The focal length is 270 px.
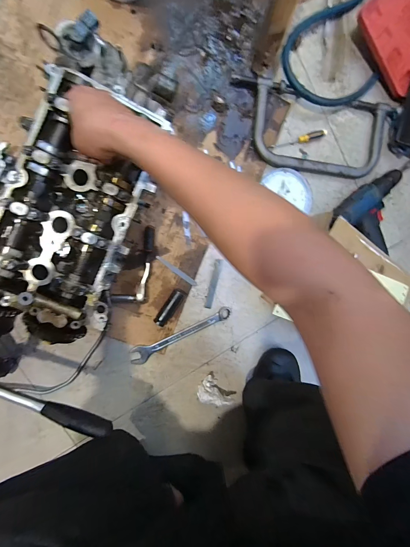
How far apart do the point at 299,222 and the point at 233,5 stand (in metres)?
0.59

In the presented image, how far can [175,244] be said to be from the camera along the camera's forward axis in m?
0.54

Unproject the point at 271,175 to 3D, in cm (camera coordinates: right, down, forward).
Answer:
(14.1, -20.6, 55.9)

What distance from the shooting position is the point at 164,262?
0.54 m

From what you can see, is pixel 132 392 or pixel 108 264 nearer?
pixel 108 264

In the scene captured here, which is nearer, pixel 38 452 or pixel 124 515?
pixel 124 515

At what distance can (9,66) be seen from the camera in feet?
1.52

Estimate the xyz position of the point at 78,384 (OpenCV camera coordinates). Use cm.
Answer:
(-25.5, 22.3, 53.3)

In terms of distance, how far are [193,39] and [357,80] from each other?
36.0 centimetres

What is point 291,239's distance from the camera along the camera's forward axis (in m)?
0.21

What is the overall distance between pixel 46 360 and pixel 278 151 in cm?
63.3

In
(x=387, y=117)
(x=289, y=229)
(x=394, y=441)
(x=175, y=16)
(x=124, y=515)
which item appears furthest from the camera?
(x=387, y=117)

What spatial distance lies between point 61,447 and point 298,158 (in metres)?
0.76

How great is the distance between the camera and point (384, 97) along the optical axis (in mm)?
583

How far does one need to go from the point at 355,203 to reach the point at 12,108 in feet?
2.22

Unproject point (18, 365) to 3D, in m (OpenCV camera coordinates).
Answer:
(-0.357, 0.177, 0.509)

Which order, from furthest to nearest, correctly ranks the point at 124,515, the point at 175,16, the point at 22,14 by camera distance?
1. the point at 175,16
2. the point at 22,14
3. the point at 124,515

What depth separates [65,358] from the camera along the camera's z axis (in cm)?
52.3

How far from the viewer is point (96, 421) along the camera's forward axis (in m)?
0.39

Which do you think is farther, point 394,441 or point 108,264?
point 108,264

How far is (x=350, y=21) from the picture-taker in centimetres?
56.2

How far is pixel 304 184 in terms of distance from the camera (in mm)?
562

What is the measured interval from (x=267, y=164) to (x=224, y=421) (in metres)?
0.56
